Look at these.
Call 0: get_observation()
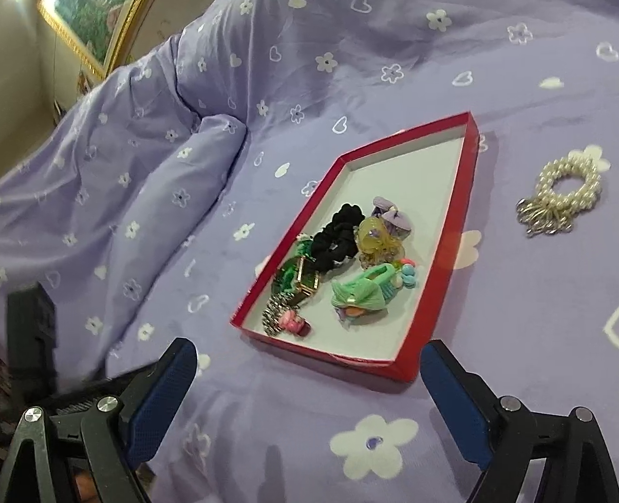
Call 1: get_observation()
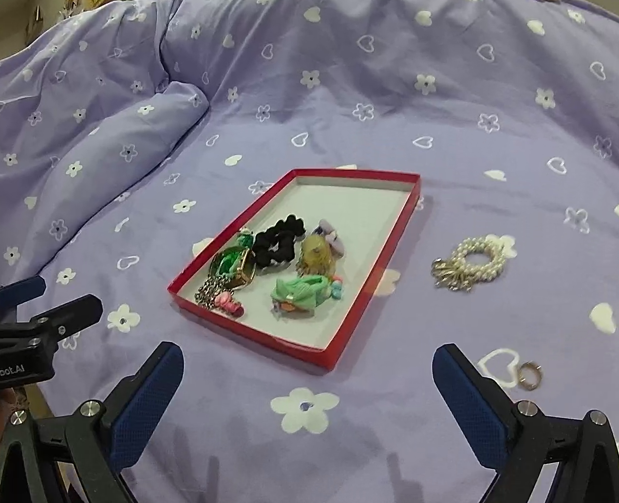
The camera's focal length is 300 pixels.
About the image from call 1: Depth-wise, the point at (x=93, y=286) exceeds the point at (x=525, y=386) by 7.9 inches.
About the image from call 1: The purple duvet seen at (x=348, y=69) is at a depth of 20.8 inches.
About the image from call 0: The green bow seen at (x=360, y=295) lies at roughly 8.2 inches from the camera.
